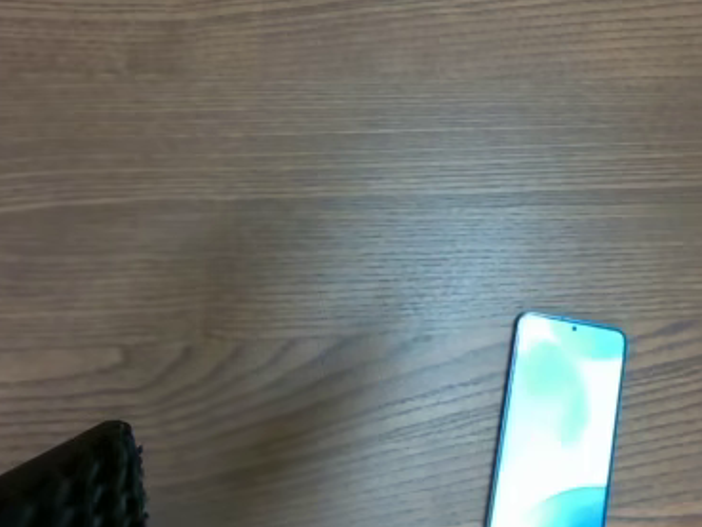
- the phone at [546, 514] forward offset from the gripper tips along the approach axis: 8 inches.
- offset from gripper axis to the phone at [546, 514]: 3 inches to the right, then 10 inches down.
